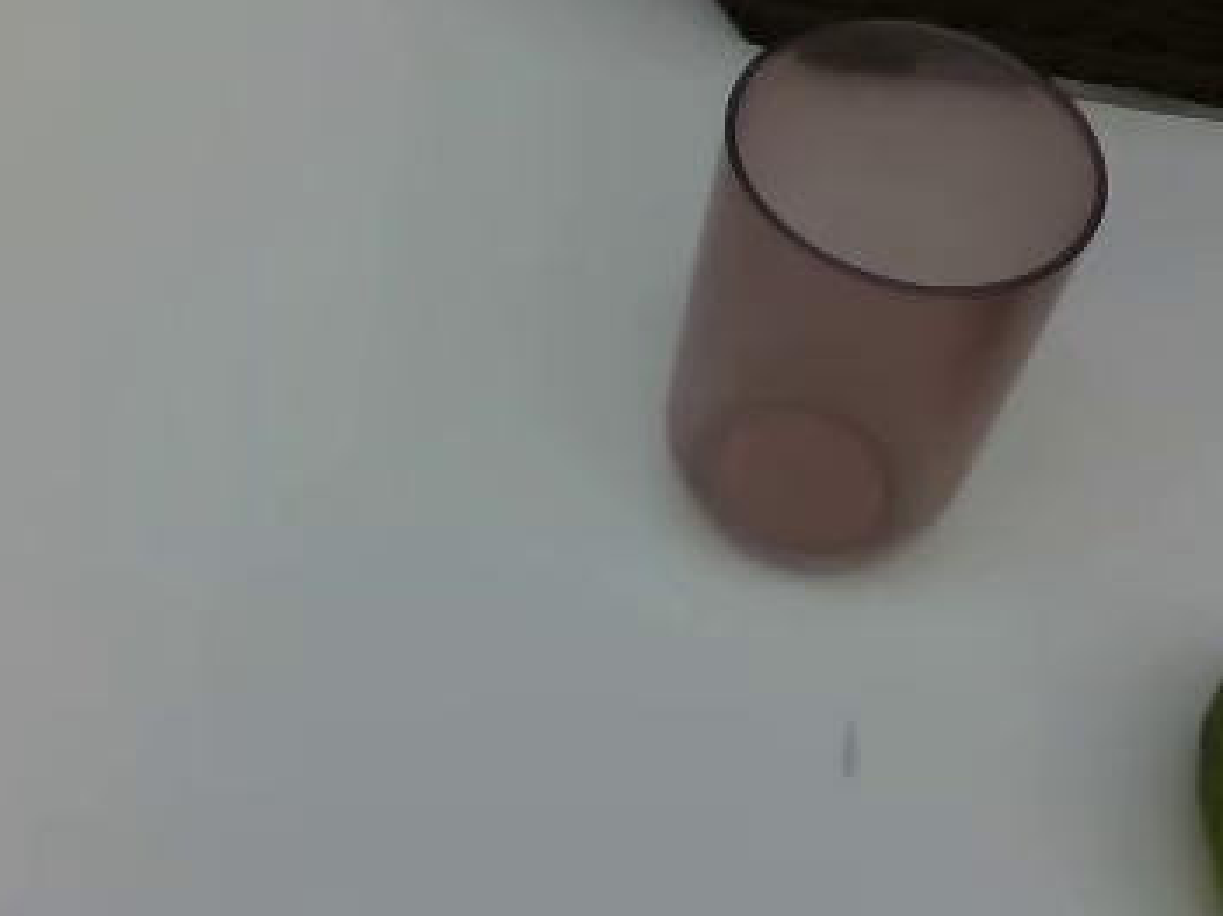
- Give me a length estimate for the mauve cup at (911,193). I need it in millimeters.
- Approximately 106 mm.
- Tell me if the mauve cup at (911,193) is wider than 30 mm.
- Yes.
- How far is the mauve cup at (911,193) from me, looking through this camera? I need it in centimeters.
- Roughly 40.6 cm from the viewpoint.
